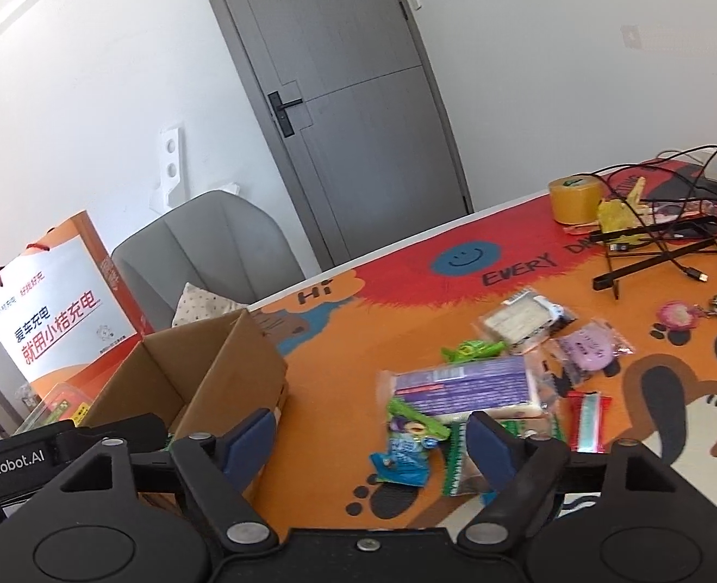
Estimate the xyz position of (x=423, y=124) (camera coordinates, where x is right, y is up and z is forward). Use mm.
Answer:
(317, 836, 1897)

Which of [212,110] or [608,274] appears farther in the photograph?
[212,110]

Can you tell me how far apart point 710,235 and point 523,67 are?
3.119ft

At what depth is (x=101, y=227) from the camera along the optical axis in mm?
1789

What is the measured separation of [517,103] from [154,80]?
1.598 meters

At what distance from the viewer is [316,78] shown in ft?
5.670

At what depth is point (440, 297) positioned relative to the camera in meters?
0.458

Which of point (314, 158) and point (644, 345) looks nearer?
point (644, 345)

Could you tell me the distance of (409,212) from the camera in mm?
2080

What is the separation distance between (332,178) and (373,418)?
174.4 cm

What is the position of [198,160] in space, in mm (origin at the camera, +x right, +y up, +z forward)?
(-767, 636, 1782)

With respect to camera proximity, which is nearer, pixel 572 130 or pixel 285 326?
pixel 285 326

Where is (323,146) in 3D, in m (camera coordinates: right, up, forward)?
(-0.171, 0.700, 1.867)

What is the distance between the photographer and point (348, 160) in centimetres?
191.5

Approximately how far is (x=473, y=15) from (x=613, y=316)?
1311 millimetres

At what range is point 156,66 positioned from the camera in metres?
1.551

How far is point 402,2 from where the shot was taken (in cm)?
160.8

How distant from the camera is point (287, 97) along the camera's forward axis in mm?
1742

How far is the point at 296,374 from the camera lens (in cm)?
42.7

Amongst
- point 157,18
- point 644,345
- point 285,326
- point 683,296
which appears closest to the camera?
point 644,345

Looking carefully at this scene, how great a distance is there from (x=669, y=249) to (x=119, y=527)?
516 millimetres

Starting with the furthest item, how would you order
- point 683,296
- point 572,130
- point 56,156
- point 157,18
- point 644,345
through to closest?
point 56,156 → point 157,18 → point 572,130 → point 683,296 → point 644,345

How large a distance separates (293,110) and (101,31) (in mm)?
1132
